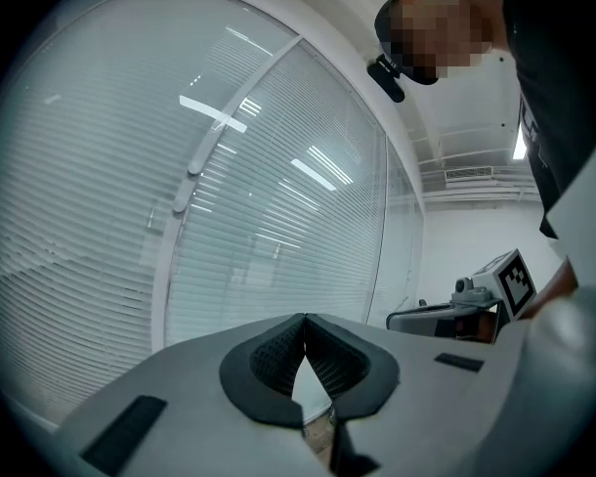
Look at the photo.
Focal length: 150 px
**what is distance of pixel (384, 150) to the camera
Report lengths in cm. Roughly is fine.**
Somewhere near 111 cm.

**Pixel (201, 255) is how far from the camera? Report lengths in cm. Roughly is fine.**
Its depth is about 35 cm.

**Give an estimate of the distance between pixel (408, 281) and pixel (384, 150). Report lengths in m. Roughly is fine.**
The distance is about 1.68 m.

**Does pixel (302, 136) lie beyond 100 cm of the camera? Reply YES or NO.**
NO

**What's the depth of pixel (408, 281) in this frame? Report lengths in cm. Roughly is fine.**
Close to 167 cm.

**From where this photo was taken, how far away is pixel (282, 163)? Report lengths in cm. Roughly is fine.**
I'd estimate 49 cm.

